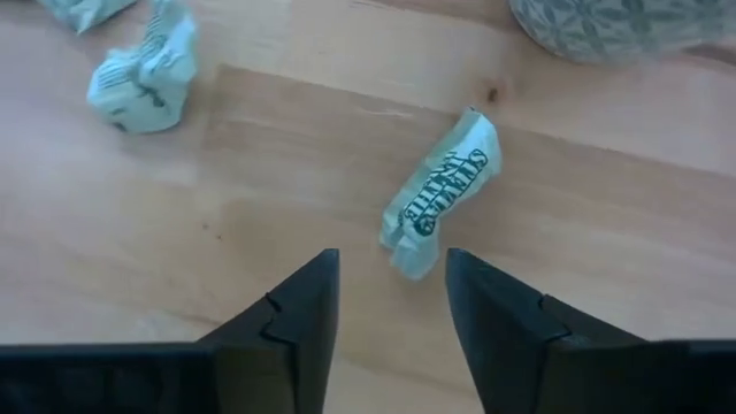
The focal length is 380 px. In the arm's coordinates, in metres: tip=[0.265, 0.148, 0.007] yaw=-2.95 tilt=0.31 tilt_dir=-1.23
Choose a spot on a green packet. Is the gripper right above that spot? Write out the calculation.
Green packet: pixel (461, 162)
Going straight down, the gripper lands at: (400, 264)
Offset right in the picture: about 0.018 m
Offset up in the picture: about 0.032 m
Picture right, in the arm's axes = (cos(yaw), sin(yaw)) = (cos(-2.95), sin(-2.95)) = (-0.982, -0.190)
Picture up, in the arm's axes = (-sin(yaw), cos(yaw)) = (0.190, -0.982)
Move = offset right * picture right + offset up * picture up = 0.018 * (-0.982, -0.190) + 0.032 * (0.190, -0.982) = (-0.012, -0.035) m
Goal = tip + move = (0.265, 0.148) + (-0.012, -0.035) = (0.253, 0.113) m
Length of the move = sqrt((-0.012)^2 + (-0.035)^2) = 0.037 m
Lined up (within 0.02 m)? 0.037 >= 0.02, so no
